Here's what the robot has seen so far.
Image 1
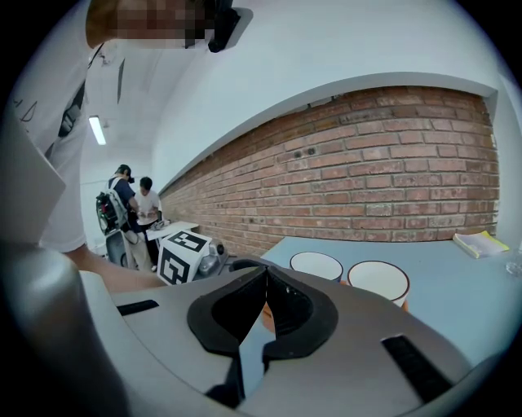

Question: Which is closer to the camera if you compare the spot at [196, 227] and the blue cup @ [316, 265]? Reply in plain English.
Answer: The blue cup @ [316, 265] sits closer.

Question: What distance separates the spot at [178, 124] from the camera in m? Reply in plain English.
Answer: The spot at [178, 124] sits about 1.14m away.

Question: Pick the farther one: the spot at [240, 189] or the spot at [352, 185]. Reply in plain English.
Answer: Probably the spot at [240, 189].

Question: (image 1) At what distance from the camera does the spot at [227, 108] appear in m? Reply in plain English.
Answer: The depth is 0.62m.

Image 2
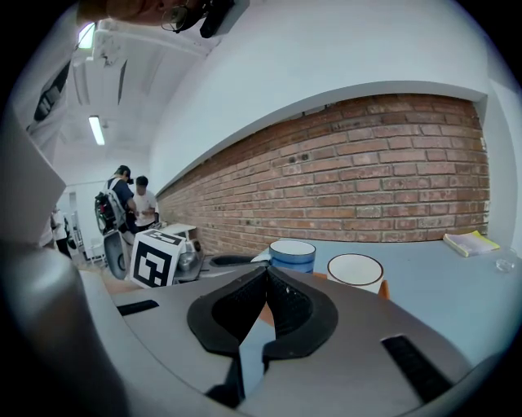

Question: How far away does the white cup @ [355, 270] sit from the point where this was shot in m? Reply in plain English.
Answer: 0.14m.

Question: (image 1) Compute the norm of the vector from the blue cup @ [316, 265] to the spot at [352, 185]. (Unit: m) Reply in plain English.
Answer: Roughly 0.45m.

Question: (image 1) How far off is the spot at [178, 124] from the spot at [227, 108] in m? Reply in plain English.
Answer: About 1.07m.

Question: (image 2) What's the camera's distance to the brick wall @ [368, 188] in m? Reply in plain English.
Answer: The brick wall @ [368, 188] sits about 0.44m away.

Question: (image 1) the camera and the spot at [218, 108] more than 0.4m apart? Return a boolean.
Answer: true

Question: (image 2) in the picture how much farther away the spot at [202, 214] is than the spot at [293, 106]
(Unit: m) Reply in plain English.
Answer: Approximately 0.79m.

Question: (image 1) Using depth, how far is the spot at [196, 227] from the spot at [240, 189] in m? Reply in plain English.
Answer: I get 1.03m.

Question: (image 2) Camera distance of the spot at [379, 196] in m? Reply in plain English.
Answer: Roughly 0.42m.

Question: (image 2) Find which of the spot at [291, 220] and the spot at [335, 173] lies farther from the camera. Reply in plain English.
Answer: Probably the spot at [291, 220].

